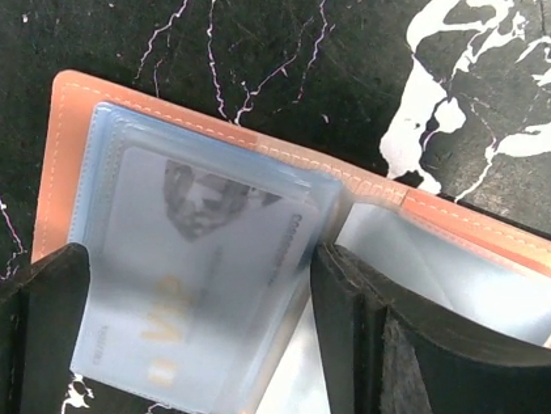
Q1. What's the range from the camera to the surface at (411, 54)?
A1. 5.1 inches

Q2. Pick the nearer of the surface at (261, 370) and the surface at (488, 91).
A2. The surface at (488, 91)

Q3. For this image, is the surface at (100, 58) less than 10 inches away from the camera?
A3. Yes

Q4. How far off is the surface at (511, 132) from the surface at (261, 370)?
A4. 4.0 inches

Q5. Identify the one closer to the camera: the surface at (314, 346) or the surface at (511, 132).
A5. The surface at (511, 132)

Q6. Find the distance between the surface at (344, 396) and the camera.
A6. 4.6 inches

